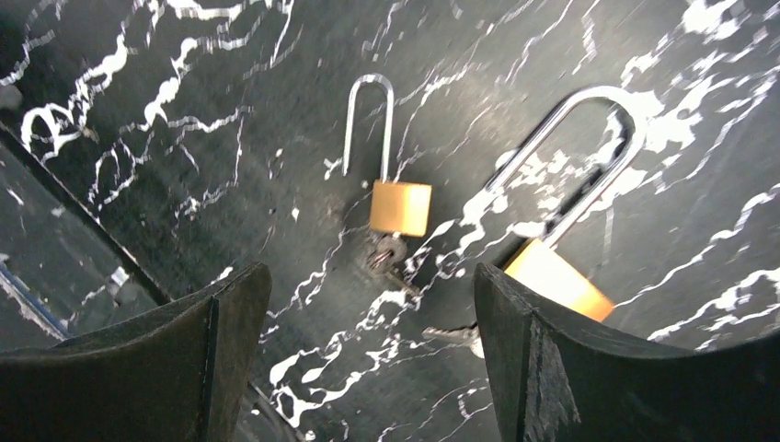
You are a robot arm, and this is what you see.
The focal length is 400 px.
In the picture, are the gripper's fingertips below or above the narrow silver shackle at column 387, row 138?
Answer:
Below.
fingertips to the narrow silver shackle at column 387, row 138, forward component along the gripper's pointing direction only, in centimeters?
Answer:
Around 8.9 centimeters.
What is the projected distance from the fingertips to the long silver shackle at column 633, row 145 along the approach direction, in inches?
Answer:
Around 3.0 inches.
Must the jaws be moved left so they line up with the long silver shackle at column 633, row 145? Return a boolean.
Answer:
False
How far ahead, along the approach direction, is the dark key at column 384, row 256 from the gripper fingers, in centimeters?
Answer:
Around 4.9 centimeters.
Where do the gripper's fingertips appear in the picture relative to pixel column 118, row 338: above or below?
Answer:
Above.
